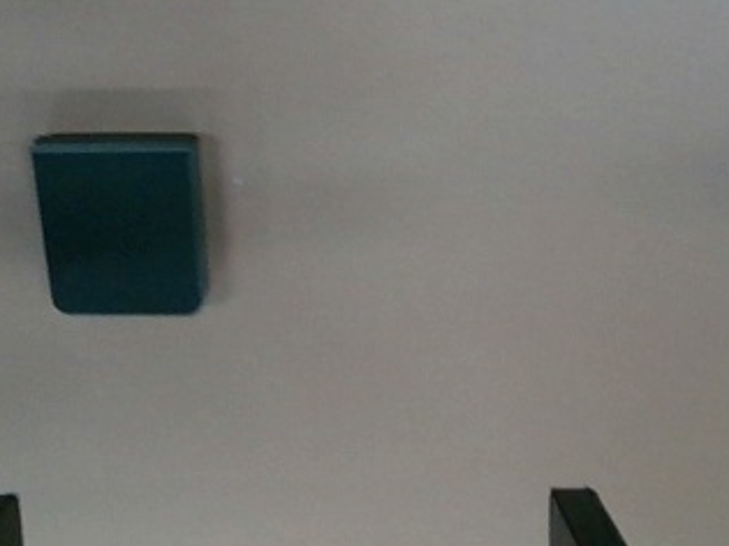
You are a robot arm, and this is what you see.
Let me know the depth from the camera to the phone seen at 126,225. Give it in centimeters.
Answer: 39.1 cm
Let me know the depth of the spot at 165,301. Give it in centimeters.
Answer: 40.8 cm
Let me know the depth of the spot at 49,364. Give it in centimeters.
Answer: 44.4 cm
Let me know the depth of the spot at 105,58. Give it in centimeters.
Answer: 37.6 cm
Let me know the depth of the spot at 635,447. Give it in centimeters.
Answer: 45.4 cm
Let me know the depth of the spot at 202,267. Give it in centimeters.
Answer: 40.4 cm
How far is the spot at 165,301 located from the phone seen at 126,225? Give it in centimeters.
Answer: 4.0 cm
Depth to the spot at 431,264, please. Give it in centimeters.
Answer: 41.4 cm
